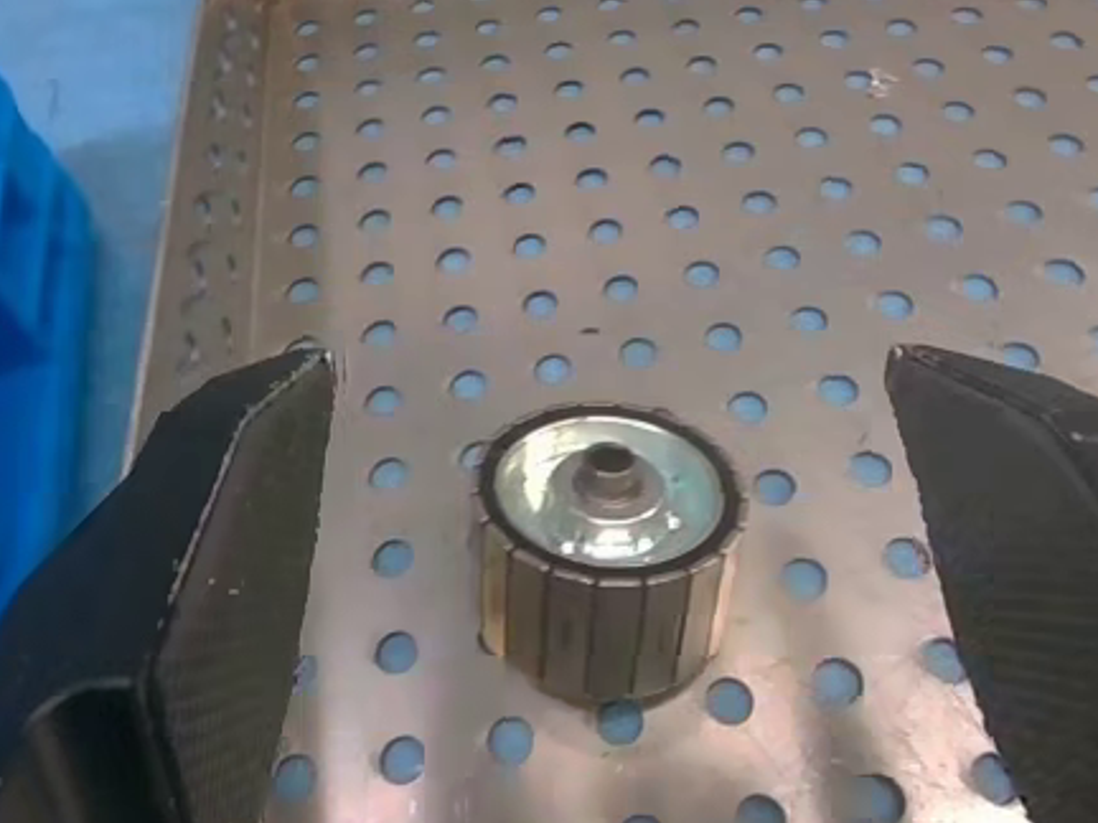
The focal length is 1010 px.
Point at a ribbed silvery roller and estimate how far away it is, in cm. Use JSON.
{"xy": [611, 511], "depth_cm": 13.0}
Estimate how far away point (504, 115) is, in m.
0.218
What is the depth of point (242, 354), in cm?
18.0
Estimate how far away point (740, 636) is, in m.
0.138
